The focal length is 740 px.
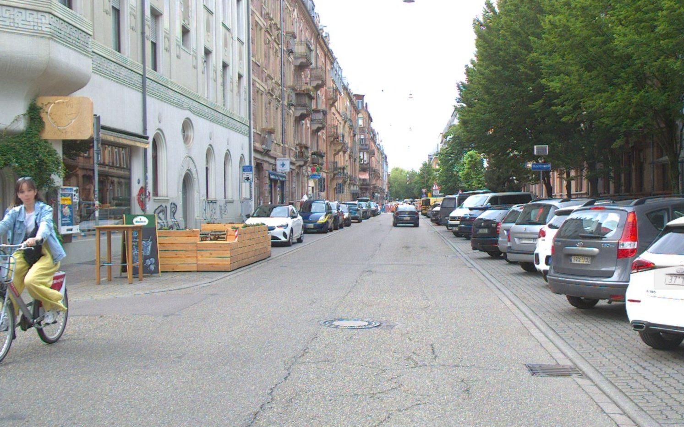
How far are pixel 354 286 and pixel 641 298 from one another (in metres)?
7.21

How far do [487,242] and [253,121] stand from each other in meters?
20.2

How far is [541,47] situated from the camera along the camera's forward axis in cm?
2575

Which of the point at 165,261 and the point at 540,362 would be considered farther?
the point at 165,261

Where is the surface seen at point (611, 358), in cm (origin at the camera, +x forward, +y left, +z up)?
(744, -275, -142)

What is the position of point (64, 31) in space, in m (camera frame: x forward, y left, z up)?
(16.03, 5.88, 3.69)

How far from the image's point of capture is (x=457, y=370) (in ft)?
23.1

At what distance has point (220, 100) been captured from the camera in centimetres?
3219

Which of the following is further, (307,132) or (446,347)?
(307,132)

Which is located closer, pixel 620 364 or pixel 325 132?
pixel 620 364

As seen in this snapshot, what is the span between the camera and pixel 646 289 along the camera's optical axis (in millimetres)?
7302

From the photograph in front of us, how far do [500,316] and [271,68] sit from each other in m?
36.3

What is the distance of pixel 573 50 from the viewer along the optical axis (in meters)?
23.3

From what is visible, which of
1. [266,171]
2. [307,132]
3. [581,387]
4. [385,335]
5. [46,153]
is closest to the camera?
[581,387]

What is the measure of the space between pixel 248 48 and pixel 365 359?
106 ft

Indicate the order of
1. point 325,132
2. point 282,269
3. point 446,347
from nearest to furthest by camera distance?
point 446,347, point 282,269, point 325,132

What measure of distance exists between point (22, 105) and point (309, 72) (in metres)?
47.0

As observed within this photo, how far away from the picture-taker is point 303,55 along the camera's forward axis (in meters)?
53.2

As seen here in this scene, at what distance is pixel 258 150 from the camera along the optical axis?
1535 inches

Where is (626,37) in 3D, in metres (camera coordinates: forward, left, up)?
(16.59, -6.50, 3.84)

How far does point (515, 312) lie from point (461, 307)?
81cm

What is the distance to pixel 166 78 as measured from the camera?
986 inches

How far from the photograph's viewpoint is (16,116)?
15688 millimetres
